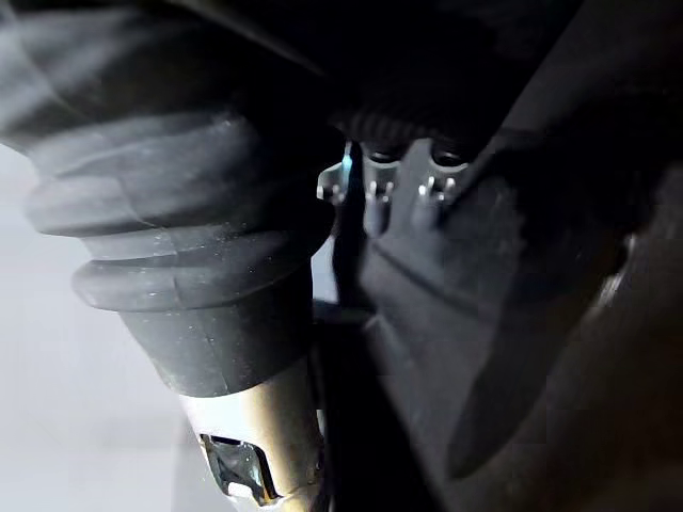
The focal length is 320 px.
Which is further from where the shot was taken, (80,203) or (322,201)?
(322,201)

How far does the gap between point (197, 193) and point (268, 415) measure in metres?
0.060

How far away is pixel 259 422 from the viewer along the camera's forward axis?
8.6 cm

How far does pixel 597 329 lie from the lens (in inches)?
5.83

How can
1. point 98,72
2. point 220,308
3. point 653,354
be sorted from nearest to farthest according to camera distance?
1. point 98,72
2. point 220,308
3. point 653,354

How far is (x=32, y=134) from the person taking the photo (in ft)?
0.162

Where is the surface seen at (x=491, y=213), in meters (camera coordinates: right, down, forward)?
(0.086, -0.030, 0.175)

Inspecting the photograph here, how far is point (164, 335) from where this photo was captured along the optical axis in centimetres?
7.1

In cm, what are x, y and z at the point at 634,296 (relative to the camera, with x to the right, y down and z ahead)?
(12.8, 1.2, 13.5)

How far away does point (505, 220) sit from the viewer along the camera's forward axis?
17.0 cm

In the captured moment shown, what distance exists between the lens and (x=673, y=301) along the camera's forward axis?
12.8 cm

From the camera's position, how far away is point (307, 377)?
91 mm

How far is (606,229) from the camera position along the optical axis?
135 mm

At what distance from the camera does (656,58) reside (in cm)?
12.4

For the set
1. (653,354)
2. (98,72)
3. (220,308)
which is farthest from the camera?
(653,354)

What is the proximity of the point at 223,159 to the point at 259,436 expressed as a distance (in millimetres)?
72

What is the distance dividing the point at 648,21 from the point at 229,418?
0.214 m

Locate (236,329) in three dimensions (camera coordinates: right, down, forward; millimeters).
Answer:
(-22, 14, 72)

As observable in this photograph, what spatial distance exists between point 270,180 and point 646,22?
17.6 centimetres

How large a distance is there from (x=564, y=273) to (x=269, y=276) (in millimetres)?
142

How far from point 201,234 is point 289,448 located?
0.066 m

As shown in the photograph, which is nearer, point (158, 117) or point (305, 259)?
point (158, 117)

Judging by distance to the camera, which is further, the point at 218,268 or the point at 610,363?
the point at 610,363
